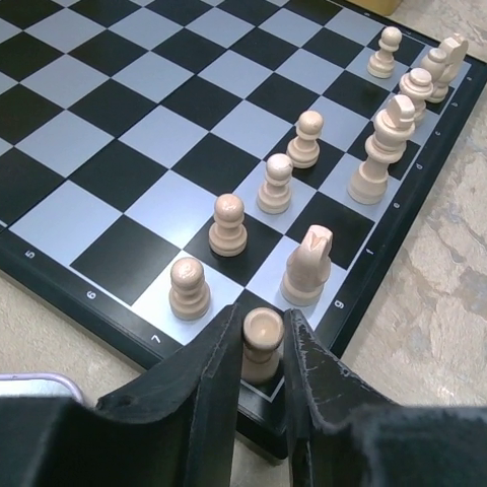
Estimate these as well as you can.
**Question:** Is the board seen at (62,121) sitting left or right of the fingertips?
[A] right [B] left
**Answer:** B

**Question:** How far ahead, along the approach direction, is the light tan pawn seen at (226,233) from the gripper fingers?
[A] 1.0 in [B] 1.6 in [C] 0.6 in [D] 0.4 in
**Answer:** B

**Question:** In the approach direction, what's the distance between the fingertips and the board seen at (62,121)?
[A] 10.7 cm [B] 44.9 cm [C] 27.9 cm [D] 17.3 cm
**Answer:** A

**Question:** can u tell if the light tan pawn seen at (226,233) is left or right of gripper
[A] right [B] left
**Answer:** B

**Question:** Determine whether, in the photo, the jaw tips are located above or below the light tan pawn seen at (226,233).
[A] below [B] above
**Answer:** A

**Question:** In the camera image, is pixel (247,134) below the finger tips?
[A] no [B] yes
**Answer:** A

